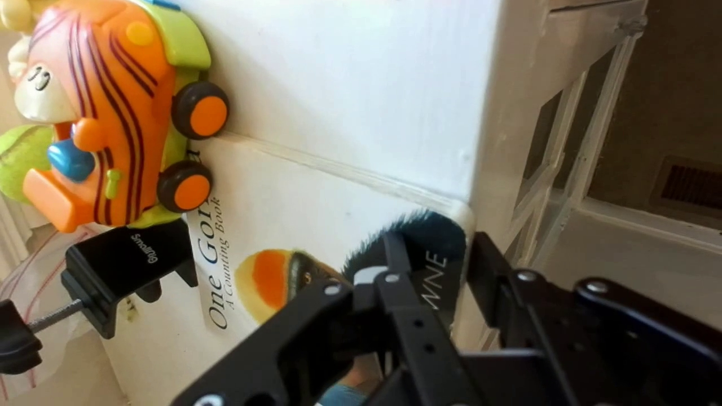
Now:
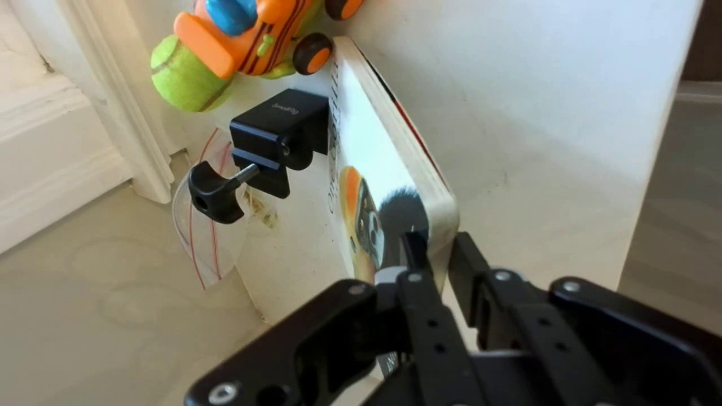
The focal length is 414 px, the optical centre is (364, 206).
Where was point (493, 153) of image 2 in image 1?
hidden
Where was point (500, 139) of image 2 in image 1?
hidden
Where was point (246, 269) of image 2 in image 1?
[113, 349]
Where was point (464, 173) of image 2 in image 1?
hidden
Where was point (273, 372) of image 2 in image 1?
on the gripper
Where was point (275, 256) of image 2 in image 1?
[137, 346]
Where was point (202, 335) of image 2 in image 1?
out of view
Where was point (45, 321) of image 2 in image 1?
out of view
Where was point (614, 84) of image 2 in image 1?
hidden
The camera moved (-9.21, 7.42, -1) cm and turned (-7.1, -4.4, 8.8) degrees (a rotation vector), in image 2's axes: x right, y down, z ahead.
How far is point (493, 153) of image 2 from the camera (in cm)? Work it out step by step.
Same point in image 1: hidden, so can't triangulate
Estimated depth ≈ 27.3 cm
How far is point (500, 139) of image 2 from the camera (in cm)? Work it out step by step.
Same point in image 1: hidden, so can't triangulate
Estimated depth ≈ 26.5 cm
